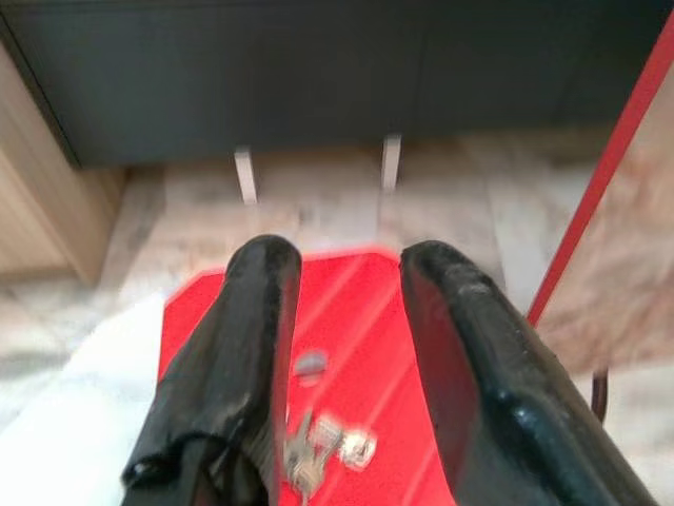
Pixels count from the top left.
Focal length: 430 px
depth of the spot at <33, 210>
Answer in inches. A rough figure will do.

33 in.

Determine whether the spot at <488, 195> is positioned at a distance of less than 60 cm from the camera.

No.

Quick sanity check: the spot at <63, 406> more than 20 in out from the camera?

Yes.

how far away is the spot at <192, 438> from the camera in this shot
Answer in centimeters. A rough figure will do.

6 cm.

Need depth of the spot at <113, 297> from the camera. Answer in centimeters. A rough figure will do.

98 cm.

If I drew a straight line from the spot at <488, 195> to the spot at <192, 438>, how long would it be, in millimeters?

1263 mm.

